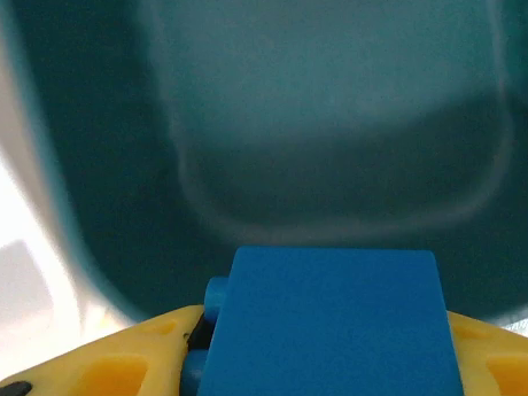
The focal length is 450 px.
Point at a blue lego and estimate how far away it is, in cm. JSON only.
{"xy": [332, 342], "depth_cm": 6.4}
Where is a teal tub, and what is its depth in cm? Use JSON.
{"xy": [390, 66], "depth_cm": 17.6}
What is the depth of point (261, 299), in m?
0.071
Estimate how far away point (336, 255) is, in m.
0.080
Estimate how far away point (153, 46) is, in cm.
18.1
